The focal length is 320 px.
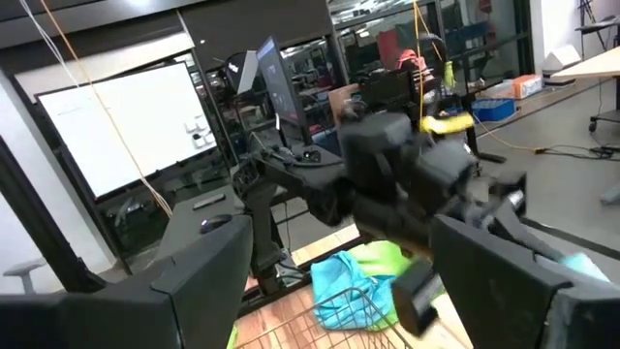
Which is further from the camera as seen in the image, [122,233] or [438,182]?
[122,233]

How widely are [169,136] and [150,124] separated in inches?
6.99

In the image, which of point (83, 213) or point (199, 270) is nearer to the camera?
point (199, 270)

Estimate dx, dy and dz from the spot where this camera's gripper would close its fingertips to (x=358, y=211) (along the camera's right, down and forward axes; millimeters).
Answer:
(35, 21, 222)

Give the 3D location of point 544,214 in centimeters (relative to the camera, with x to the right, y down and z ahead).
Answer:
(157.6, 27.8, 214.1)

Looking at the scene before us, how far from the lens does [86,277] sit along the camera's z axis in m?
0.651

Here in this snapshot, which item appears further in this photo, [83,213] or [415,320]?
[83,213]

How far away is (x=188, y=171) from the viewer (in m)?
3.039

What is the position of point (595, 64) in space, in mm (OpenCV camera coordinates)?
(1894, -746, 2110)

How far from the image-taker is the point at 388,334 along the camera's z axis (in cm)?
60.9

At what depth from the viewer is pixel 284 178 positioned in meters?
0.458

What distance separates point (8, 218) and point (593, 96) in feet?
19.927

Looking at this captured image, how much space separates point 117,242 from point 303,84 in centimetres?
260.7

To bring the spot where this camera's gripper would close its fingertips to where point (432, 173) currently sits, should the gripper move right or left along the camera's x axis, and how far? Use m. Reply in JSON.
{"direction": "right", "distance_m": 0.083}

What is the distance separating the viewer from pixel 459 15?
4.154m

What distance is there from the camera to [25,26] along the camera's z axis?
102.37 inches

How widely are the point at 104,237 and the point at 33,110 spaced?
120.6 cm

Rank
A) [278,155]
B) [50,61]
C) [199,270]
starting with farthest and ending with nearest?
[50,61] → [278,155] → [199,270]

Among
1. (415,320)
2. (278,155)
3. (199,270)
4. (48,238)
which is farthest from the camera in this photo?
(48,238)

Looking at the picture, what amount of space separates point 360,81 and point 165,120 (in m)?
1.748

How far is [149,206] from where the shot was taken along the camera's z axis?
302.8cm

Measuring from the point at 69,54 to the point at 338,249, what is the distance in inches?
125.25

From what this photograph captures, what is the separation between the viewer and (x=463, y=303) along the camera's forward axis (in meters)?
0.087

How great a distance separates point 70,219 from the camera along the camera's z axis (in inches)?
105.36

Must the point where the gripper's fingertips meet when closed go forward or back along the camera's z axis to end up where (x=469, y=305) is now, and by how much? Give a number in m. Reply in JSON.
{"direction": "back", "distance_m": 0.025}

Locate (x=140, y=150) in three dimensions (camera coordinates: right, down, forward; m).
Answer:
(-1.524, -0.206, 2.710)

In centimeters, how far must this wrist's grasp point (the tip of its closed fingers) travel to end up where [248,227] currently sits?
3.3
